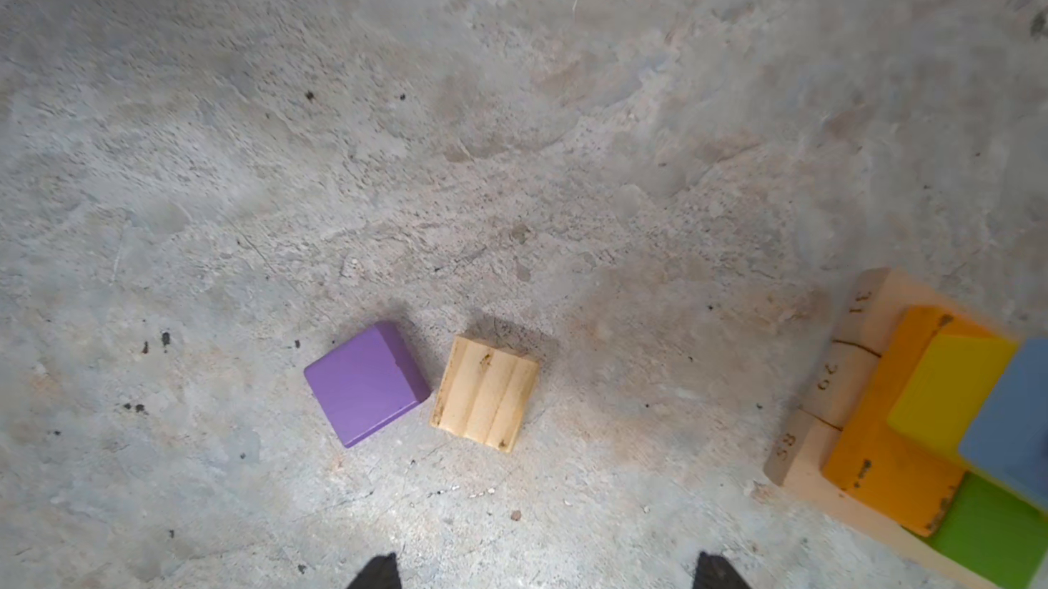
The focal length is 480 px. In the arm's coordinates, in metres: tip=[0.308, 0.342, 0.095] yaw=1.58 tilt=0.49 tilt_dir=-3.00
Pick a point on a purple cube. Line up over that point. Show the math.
Purple cube: pixel (366, 379)
Going straight down, the gripper lands at: (553, 462)
Offset right in the picture ≈ -0.061 m
Offset up in the picture ≈ 0.030 m
Picture right, in the arm's axes = (cos(yaw), sin(yaw)) = (cos(1.58), sin(1.58)) = (-0.009, 1.000)
Picture up, in the arm's axes = (-sin(yaw), cos(yaw)) = (-1.000, -0.009)
Move = offset right · picture right + offset up · picture up = -0.061 · (-0.009, 1.000) + 0.030 · (-1.000, -0.009) = (-0.029, -0.061) m
Goal = tip + move = (0.308, 0.342) + (-0.029, -0.061) = (0.279, 0.281) m
Distance to move = √((-0.029)² + (-0.061)²) = 0.068 m
Lined up before moving (within 0.02 m)? 0.068 ≥ 0.02, so no
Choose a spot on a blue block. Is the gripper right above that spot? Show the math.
Blue block: pixel (1038, 432)
Going straight down, the gripper lands at: (553, 462)
Offset right in the picture ≈ 0.100 m
Offset up in the picture ≈ 0.027 m
Picture right, in the arm's axes = (cos(yaw), sin(yaw)) = (cos(1.58), sin(1.58)) = (-0.009, 1.000)
Picture up, in the arm's axes = (-sin(yaw), cos(yaw)) = (-1.000, -0.009)
Move = offset right · picture right + offset up · picture up = 0.100 · (-0.009, 1.000) + 0.027 · (-1.000, -0.009) = (-0.028, 0.100) m
Goal = tip + move = (0.308, 0.342) + (-0.028, 0.100) = (0.280, 0.442) m
Distance to move = √((-0.028)² + 0.100²) = 0.104 m
Lined up (within 0.02 m)? 0.104 ≥ 0.02, so no
